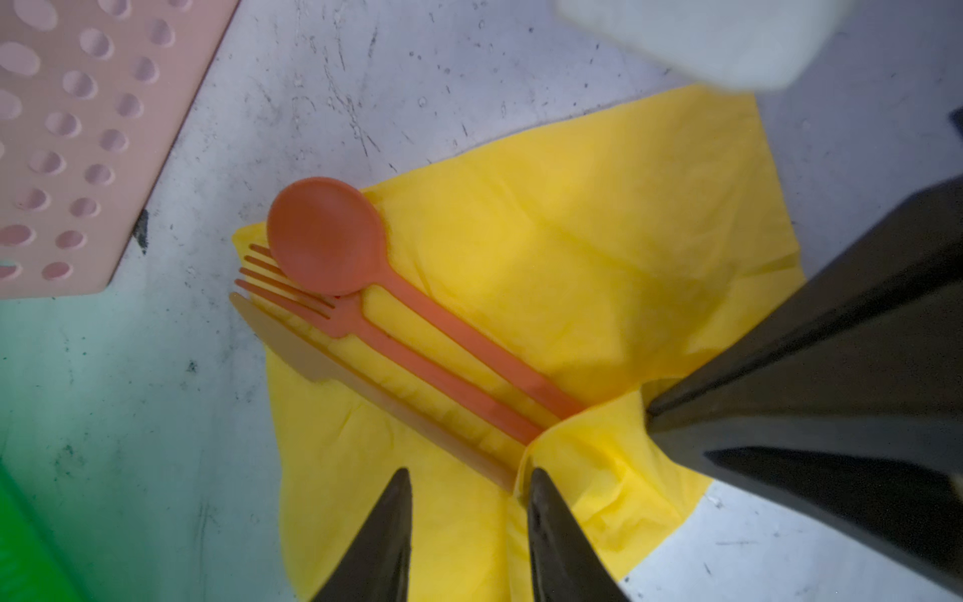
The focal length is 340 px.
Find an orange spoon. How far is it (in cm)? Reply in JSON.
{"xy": [326, 229], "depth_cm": 12.8}
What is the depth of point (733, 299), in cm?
10.8
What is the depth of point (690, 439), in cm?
9.1
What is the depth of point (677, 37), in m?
0.116
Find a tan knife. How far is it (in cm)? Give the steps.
Pixel: (312, 362)
Endpoints: (241, 315), (512, 491)
Apparent size = √((512 − 241)² + (491 − 315)²) = 323 px
Real size ≈ 13.3 cm
Distance = focal length × real size ÷ apparent size = 340 × 13.3 ÷ 323 = 14.0 cm
